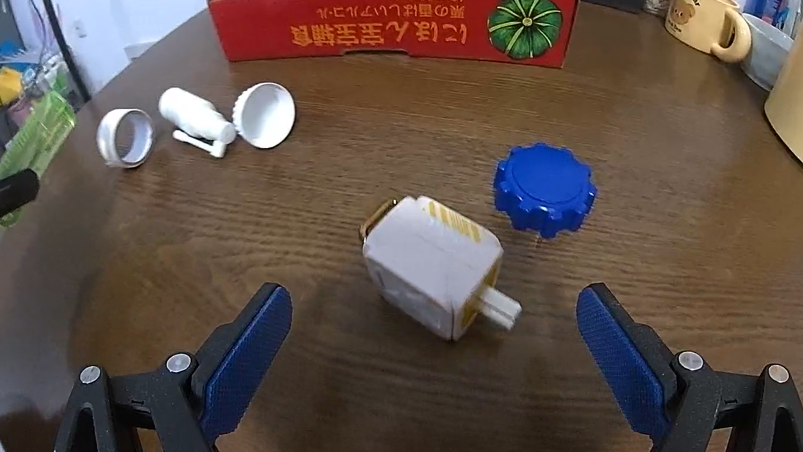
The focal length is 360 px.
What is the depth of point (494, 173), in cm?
19.9
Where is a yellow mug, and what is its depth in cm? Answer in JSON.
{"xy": [701, 12], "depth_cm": 31.2}
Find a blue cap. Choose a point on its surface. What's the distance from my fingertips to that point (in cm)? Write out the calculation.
Where the fingertips would meet: at (437, 281), depth ≈ 12.9 cm
Blue cap: at (544, 186), depth ≈ 16.9 cm
Forward = object depth - fingertip depth = 16.9 - 12.9 = 4.0 cm
Right of the fingertips ≈ 5.1 cm
Down from the fingertips ≈ -3.4 cm
Distance = √(forward² + right² + down²) = √(4.0² + 5.1² + (-3.4)²) = 7.3 cm
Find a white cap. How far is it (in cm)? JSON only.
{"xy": [264, 111], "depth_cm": 20.8}
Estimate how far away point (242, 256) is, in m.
0.162
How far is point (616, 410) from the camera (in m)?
0.111
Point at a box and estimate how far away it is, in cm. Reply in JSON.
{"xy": [497, 1], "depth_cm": 24.3}
